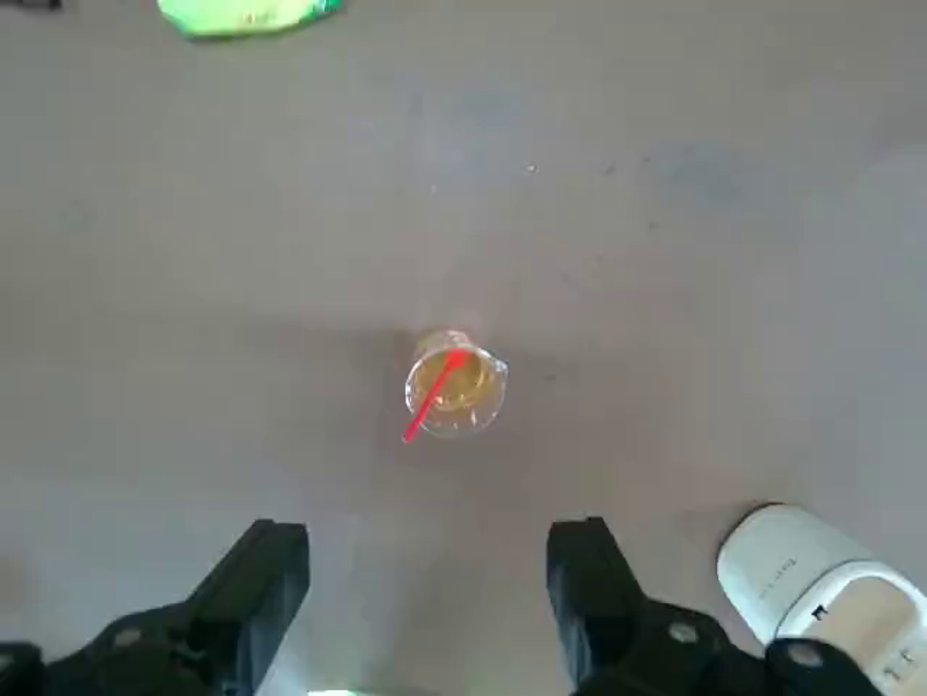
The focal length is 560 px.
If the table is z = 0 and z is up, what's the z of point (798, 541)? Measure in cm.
Its height is 7.4cm.
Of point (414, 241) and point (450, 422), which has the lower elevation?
It's point (414, 241).
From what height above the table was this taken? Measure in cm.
The camera is at 52.1cm.
